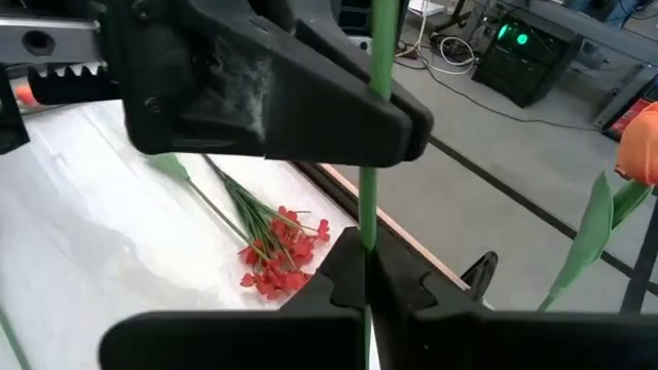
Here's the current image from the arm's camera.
Operator: how far away is pixel (602, 160) from the camera in this shot
Answer in cm.
Robot: 207 cm
Operator: What depth would a depth sensor at the camera report for pixel (108, 168), in cm?
Robot: 46 cm
Operator: Estimate how far from the lens pixel (73, 53) is. Answer in cm.
Robot: 8 cm
Operator: Camera distance of pixel (32, 231), in cm?
Robot: 39 cm
Operator: Camera distance of pixel (571, 223), in cm?
Robot: 169 cm
Operator: At what distance from the camera does pixel (634, 40) appear, in cm?
Robot: 199 cm
Operator: How far would I have to move to get from pixel (455, 27) to pixel (108, 168) in a straight line, in cm?
Robot: 301 cm
